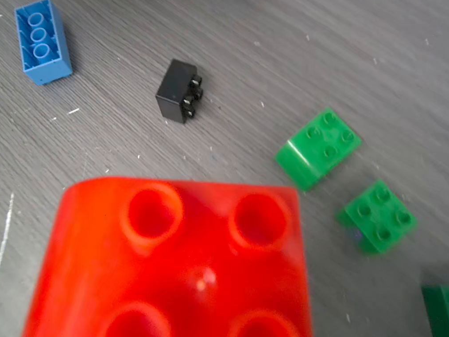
For someone standing across from the camera and looking straight back at it, is the green square brick at (327, 140) to the left or right of the blue eight-stud lego brick at (46, 64)?
Answer:
Left
In a mirror-image copy of this photo, is the green square brick at (327, 140) to the right or left of the blue eight-stud lego brick at (46, 64)?
Answer:
Left
